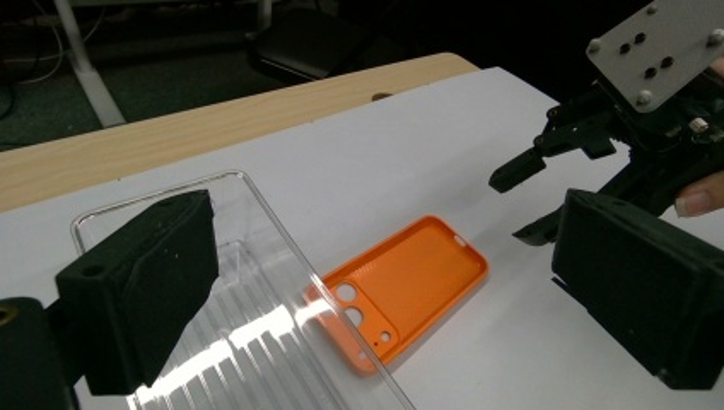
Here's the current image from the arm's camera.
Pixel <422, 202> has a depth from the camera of 37.0 cm.
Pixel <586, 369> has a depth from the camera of 28.2 cm.
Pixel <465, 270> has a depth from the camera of 32.1 cm.
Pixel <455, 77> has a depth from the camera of 57.1 cm.
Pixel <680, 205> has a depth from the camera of 20.8 cm.
